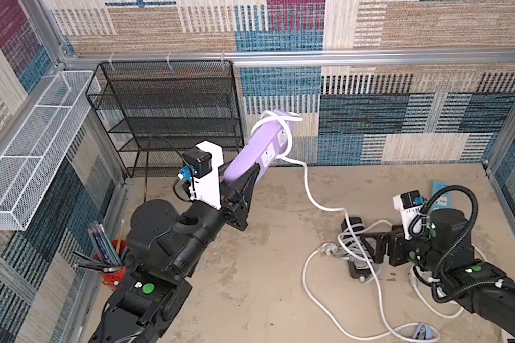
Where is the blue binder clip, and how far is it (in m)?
(422, 336), 0.870 m
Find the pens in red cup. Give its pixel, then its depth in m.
(107, 252), 0.914 m
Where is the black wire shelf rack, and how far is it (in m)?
(145, 106), 1.084 m
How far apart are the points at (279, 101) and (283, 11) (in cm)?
25.7
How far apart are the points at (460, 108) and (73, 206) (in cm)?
109.8
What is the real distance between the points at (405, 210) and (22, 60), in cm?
86.5
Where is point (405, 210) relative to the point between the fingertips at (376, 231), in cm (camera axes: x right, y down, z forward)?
3.6, -5.0, -9.8
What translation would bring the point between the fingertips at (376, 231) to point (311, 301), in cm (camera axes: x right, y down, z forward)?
-14.2, 17.2, 6.5
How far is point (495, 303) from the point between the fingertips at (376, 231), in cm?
32.5
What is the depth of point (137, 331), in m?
0.473
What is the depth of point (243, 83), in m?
1.040
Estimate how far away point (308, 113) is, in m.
1.119
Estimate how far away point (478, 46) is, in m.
0.959
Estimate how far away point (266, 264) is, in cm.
102.3
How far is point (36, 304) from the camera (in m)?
0.858
